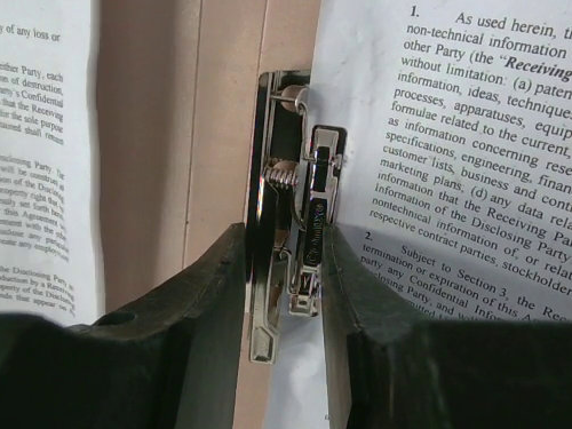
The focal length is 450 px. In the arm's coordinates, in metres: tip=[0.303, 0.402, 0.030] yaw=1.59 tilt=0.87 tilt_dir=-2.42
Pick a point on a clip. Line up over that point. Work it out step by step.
Clip: pixel (292, 195)
Going straight down, the gripper lands at: (284, 236)
Offset right in the picture ≈ 0.004 m
Offset up in the picture ≈ 0.015 m
Picture right, in the arm's axes = (cos(yaw), sin(yaw)) = (cos(1.59), sin(1.59)) = (-0.019, 1.000)
Picture up, in the arm's axes = (-sin(yaw), cos(yaw)) = (-1.000, -0.019)
Move = offset right × picture right + offset up × picture up = 0.004 × (-0.019, 1.000) + 0.015 × (-1.000, -0.019) = (-0.015, 0.004) m
Goal = tip + move = (0.303, 0.402) + (-0.015, 0.004) = (0.288, 0.406) m
Length of the move = √((-0.015)² + 0.004²) = 0.016 m
Lined up to begin with (within 0.02 m)? 0.016 < 0.02, so yes
